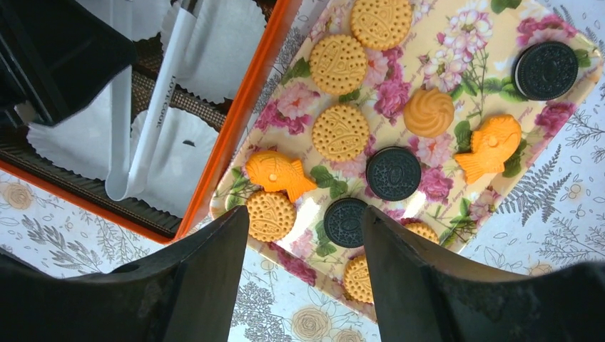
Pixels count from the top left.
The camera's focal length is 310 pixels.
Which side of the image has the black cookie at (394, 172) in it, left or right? Right
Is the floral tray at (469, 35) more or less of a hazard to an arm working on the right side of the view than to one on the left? More
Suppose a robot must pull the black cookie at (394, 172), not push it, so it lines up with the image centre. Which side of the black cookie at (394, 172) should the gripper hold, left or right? Left
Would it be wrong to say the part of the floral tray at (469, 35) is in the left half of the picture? Yes
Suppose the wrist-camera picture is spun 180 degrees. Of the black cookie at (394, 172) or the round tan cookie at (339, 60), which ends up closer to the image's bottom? The round tan cookie
